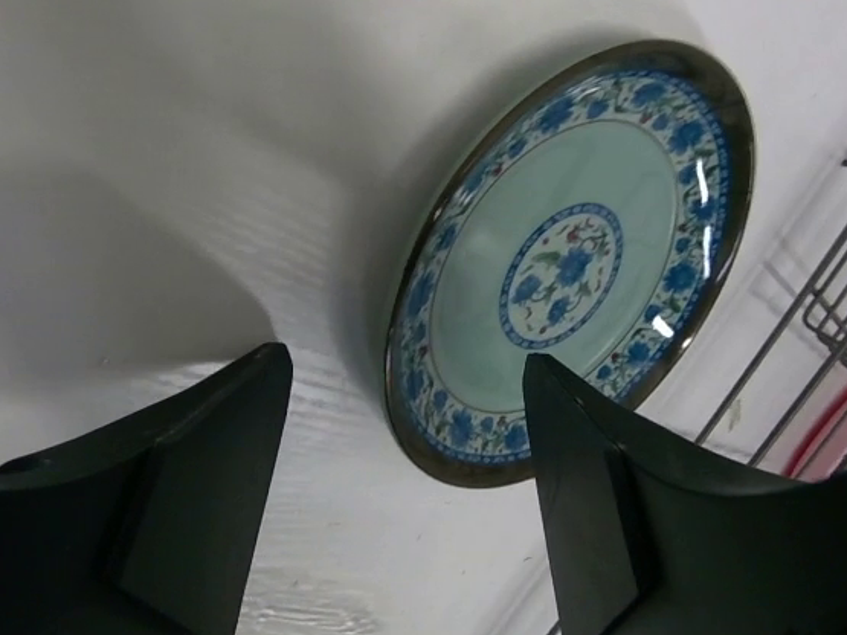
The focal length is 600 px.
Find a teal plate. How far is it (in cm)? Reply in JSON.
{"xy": [582, 238], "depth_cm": 19.6}
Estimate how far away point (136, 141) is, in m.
0.112
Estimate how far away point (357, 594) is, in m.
0.227
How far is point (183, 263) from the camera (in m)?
0.129
